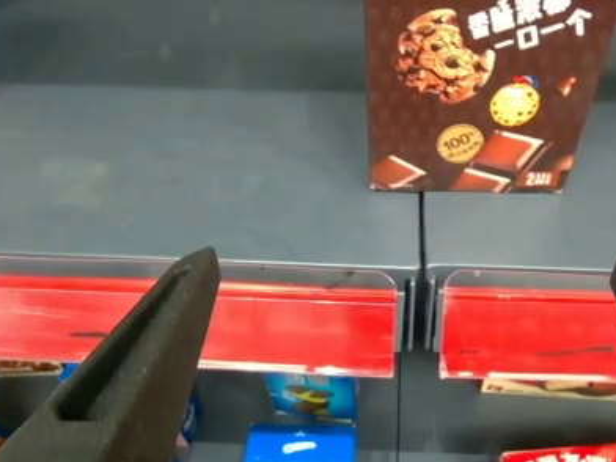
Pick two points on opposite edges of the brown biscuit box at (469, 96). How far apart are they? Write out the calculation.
True span ≈ 9.3 cm
Opposite edges: (368, 96), (593, 96)
Span in pixels = 593 − 368 = 225 px
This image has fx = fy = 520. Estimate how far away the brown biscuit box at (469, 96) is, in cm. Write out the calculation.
Distance from the camera = focal length × true span / span in pixels = 520 × 9.3 / 225 = 21.5 cm
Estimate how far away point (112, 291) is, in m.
0.218
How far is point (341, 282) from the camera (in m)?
0.221
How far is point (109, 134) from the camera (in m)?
0.280
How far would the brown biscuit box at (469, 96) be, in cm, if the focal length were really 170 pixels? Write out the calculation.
Distance from the camera = focal length × true span / span in pixels = 170 × 9.3 / 225 = 7.0 cm
